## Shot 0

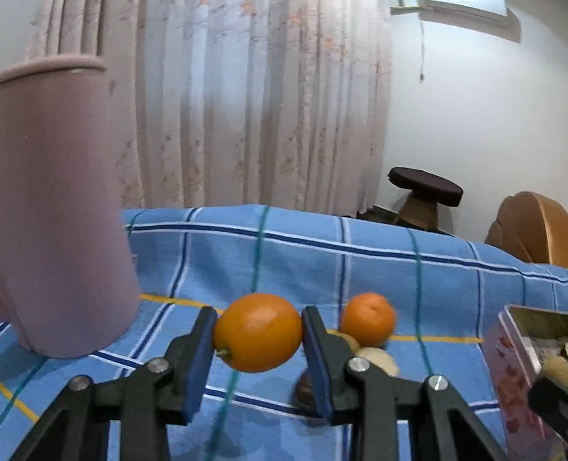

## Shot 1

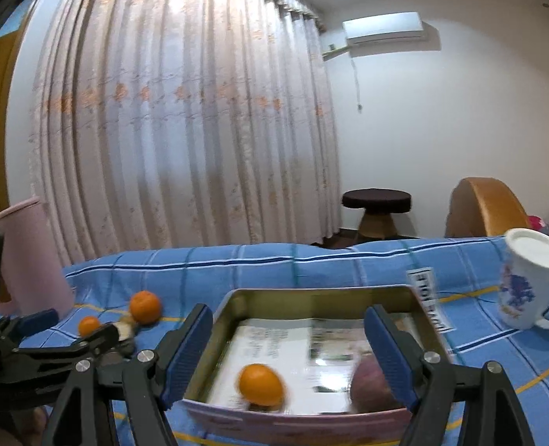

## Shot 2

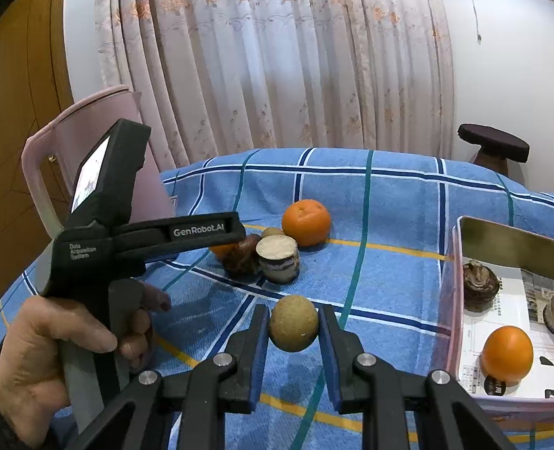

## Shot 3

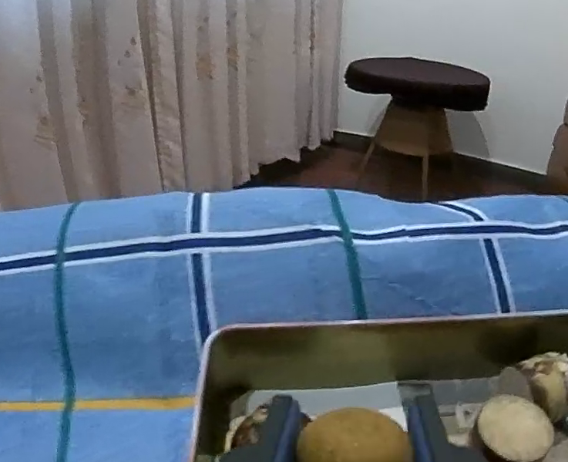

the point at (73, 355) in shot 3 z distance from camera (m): 0.223
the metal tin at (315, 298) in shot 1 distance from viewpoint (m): 0.245
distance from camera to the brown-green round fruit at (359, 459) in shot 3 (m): 0.092
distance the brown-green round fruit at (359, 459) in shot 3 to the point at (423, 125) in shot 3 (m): 1.909
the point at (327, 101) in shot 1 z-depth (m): 2.163
